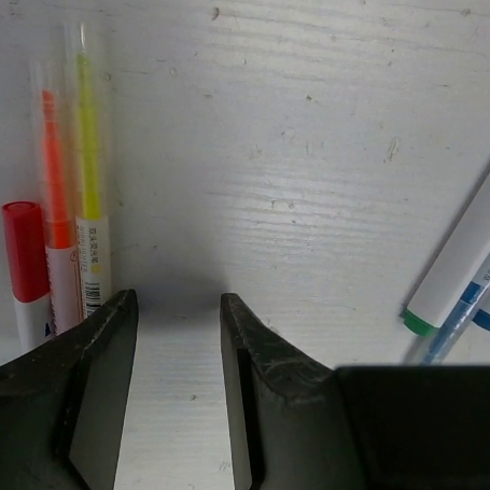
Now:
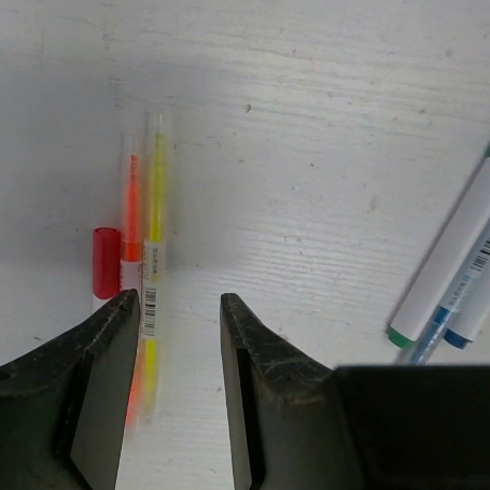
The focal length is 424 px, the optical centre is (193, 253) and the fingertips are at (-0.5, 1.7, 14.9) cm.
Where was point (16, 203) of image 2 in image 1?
out of view
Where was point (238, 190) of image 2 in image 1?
[205, 138]
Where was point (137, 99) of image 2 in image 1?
[43, 2]
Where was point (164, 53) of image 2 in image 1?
out of view
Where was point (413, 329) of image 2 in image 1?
[436, 310]
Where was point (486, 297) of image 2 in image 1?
out of view
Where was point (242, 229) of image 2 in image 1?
[214, 194]
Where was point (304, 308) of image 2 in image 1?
[298, 293]
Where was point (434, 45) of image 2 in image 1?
out of view
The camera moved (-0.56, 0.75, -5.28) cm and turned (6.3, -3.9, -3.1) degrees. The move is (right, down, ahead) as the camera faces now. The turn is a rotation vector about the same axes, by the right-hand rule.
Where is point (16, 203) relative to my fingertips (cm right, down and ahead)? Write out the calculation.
Match in image 1: out of view, so can't triangulate
Depth by eye ≈ 18.5 cm
Right of the camera = (x − centre x) × depth / focal length = (16 − 193) × 18.5 / 424 = -7.7 cm
Down from the camera = (y − centre y) × depth / focal length = (203 − 253) × 18.5 / 424 = -2.2 cm
Offset = (right, down, depth) − fingertips = (-7.7, -2.2, 18.5) − (-0.5, 1.7, 14.9) = (-7.2, -3.9, 3.6) cm
Between the fingers? no
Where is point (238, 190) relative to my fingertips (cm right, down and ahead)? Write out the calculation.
Match in image 1: (205, 138)
Lens distortion: small
Corrected for the turn = (205, 138) rotated by (-6.3, 3.9, 3.1) degrees = (238, 188)
Parallax in y = 188 − 190 = -2 px, too small to triangulate
Depth by eye ≈ 18.3 cm
Right of the camera = (x − centre x) × depth / focal length = (238 − 193) × 18.3 / 424 = 1.9 cm
Down from the camera = (y − centre y) × depth / focal length = (190 − 253) × 18.3 / 424 = -2.7 cm
Offset = (right, down, depth) − fingertips = (1.9, -2.7, 18.3) − (-0.5, 1.7, 14.9) = (2.4, -4.4, 3.4) cm
Between the fingers? no
